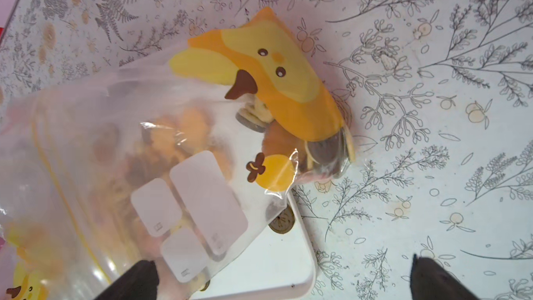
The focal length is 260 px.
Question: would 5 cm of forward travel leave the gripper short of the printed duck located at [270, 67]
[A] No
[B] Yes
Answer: B

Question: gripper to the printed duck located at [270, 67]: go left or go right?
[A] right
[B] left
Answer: B

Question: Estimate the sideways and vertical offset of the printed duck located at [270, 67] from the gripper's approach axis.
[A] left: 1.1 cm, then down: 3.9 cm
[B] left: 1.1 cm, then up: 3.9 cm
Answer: B

